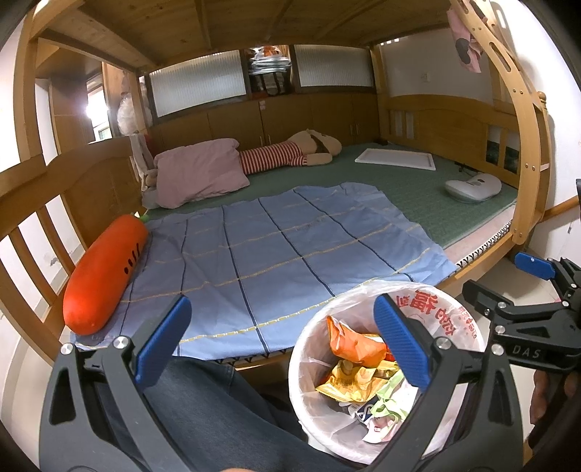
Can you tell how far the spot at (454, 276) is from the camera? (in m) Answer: It's roughly 0.427 metres from the lens.
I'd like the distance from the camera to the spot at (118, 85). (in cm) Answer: That's 116.4 centimetres.
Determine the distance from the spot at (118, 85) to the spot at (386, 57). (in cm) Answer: It comes to 229.0 centimetres.
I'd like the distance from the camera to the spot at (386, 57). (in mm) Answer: It's about 1308 millimetres away.
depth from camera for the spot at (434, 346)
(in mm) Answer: 63 millimetres.
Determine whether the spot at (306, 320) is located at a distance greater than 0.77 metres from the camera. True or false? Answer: False
